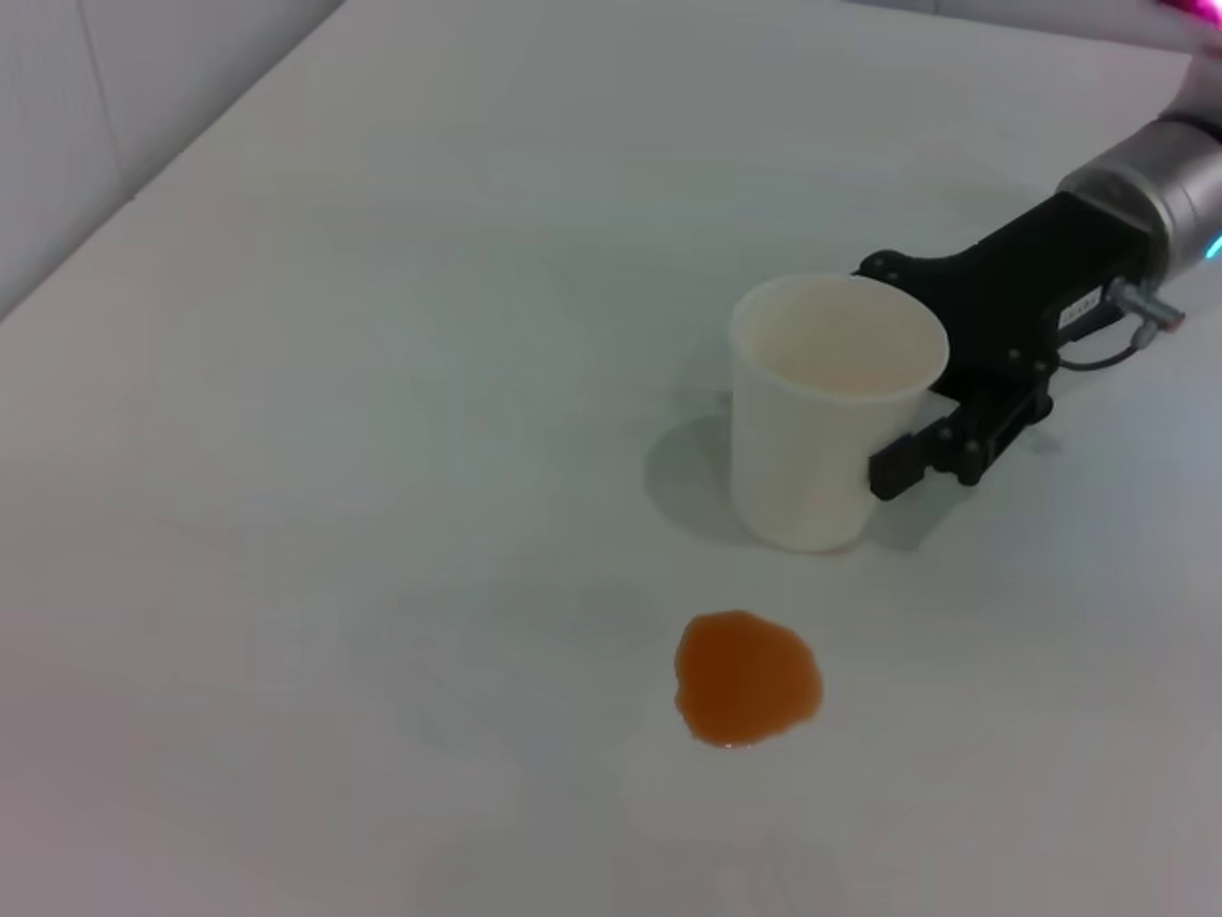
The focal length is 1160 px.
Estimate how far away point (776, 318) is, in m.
0.41
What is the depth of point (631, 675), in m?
0.38
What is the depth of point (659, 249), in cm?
56.7
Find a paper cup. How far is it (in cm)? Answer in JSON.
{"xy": [831, 409], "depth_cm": 37.4}
